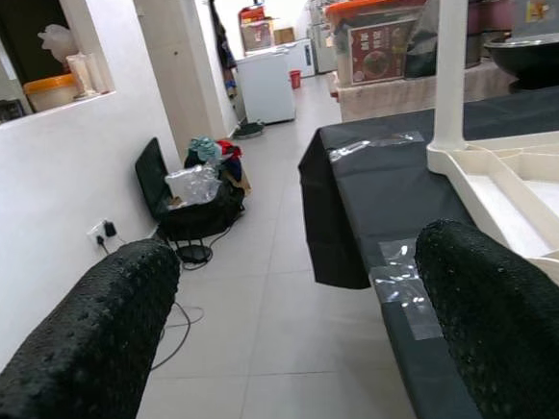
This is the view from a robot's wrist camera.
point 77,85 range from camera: 154.8 cm
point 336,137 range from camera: 86.4 cm
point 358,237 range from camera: 48.4 cm
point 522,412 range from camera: 6.5 cm
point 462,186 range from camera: 49.5 cm
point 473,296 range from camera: 7.8 cm
